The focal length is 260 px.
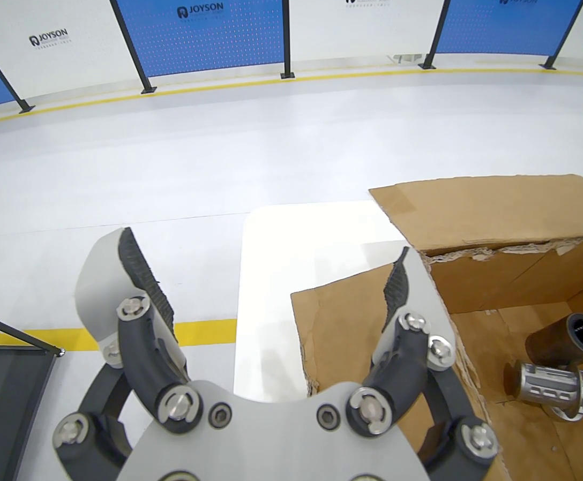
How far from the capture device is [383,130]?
1908mm

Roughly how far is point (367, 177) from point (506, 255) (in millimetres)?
1420

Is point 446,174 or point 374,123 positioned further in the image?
point 374,123

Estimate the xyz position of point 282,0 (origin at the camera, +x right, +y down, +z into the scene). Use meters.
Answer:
(-0.068, -2.058, 2.080)

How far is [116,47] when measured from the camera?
210.9 cm

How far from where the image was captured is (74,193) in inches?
58.29

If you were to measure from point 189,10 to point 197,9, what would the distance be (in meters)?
0.066

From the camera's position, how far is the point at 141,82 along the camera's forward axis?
236.5cm

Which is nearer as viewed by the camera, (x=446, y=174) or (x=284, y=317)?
(x=284, y=317)

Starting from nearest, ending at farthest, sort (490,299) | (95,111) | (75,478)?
(75,478) < (490,299) < (95,111)

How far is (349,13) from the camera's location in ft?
7.288

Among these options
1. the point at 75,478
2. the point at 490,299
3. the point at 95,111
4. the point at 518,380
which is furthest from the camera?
the point at 95,111

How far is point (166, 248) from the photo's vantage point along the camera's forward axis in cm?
123.4

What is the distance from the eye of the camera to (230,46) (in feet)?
7.505

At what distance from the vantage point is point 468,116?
6.751 ft

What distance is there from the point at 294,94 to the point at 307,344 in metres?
2.505

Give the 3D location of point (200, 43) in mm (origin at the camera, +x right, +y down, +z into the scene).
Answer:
(-837, -1820, 2223)

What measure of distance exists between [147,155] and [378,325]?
6.480 ft

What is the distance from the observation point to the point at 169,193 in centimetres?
148.2

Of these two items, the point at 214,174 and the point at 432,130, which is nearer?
the point at 214,174

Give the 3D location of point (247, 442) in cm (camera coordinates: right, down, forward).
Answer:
(-1.1, 5.1, 6.3)

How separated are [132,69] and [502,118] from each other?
130.17 inches

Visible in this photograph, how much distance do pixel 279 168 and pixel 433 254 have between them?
148.1 centimetres
